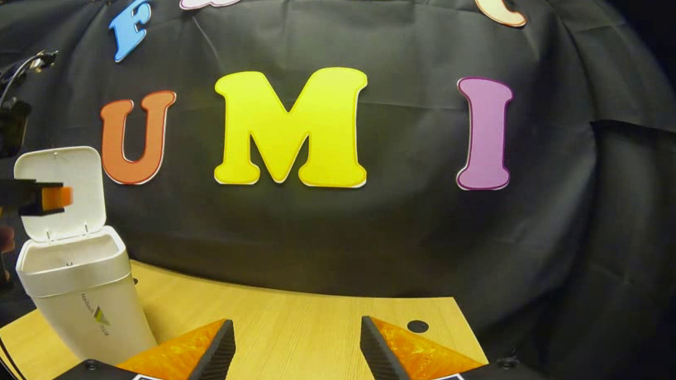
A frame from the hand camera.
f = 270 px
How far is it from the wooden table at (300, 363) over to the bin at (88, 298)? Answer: The Euclidean distance from the wooden table at (300, 363) to the bin at (88, 298) measures 42.7 cm.
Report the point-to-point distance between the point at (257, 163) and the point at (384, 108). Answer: The vector from the point at (257, 163) to the point at (384, 108) has a length of 32.6 cm.
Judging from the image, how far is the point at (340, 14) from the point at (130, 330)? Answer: The actual distance between the point at (340, 14) and the point at (130, 330) is close to 93.5 cm.
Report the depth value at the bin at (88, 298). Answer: Seen from the camera, the bin at (88, 298) lies at a depth of 22.9 cm.
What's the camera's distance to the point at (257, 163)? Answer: In this image, the depth of the point at (257, 163) is roughly 59.5 cm.
